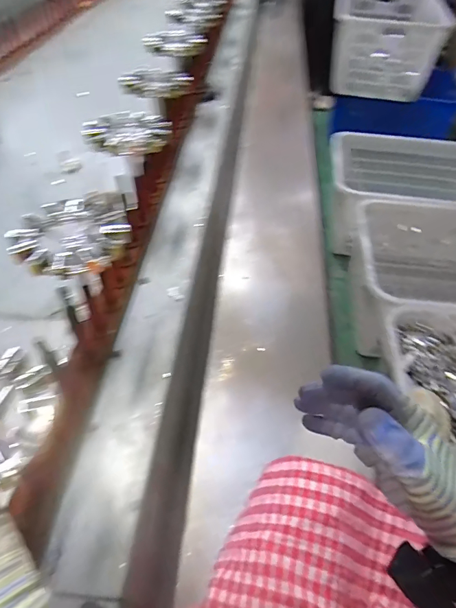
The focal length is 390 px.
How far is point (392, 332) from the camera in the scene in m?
1.11

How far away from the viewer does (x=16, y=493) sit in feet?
1.39

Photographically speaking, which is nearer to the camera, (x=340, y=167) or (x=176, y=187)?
(x=176, y=187)

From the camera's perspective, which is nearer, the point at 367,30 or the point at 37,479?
the point at 37,479

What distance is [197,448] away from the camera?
657 mm

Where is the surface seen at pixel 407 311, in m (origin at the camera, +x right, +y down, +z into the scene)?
(0.538, 0.022, 1.174)

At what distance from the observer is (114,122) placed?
633 millimetres

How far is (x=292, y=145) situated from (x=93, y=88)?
0.61 metres

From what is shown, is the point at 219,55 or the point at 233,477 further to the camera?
the point at 219,55

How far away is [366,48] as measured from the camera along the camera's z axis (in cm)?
178.0

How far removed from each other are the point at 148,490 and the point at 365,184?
5.574 feet

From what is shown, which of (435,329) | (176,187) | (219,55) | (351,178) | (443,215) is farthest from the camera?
(351,178)

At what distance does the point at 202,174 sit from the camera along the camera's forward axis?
2.881ft

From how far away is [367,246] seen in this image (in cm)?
133.5

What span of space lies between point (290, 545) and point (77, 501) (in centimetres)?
24.8

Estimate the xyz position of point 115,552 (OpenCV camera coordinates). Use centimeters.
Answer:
(-12.0, 26.5, 41.7)

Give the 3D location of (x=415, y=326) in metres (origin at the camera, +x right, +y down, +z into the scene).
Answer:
(0.563, 0.067, 1.174)

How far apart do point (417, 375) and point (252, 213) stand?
0.63 metres

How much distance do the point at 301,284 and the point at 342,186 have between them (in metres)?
0.94

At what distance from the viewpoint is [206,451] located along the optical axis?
65.4 cm

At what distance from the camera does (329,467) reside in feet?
1.64

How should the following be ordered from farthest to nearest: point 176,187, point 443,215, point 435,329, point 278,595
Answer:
1. point 443,215
2. point 435,329
3. point 176,187
4. point 278,595

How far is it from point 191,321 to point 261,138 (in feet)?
2.74
